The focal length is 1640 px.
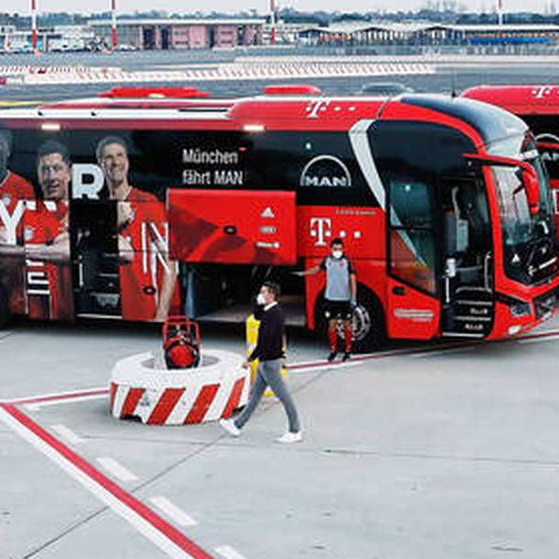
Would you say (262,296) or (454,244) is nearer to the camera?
(262,296)

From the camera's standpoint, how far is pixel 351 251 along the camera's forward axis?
2155 centimetres

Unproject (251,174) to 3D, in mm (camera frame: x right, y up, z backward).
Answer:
(-375, 1421, -22035)

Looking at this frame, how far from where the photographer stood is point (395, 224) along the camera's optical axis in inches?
838

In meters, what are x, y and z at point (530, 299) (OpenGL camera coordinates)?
(3.27, -0.26, -21.33)

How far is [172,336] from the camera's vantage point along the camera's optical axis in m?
19.2

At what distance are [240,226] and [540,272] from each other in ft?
13.3

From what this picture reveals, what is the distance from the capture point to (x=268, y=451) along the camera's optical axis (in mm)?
16431

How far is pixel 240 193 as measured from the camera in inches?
868

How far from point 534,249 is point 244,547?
9.50m

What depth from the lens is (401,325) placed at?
70.1ft

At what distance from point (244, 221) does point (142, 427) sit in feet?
16.9

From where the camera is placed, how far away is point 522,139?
73.0 ft

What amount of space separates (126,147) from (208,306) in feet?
8.23

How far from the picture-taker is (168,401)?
17.5 metres

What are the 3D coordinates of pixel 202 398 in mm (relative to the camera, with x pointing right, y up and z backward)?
(-830, -1281, -17570)

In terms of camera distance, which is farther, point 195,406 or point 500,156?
point 500,156

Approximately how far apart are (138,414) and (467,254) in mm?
5495

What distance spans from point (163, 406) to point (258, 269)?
5.76 meters

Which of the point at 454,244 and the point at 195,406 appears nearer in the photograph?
the point at 195,406

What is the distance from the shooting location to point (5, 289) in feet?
76.9
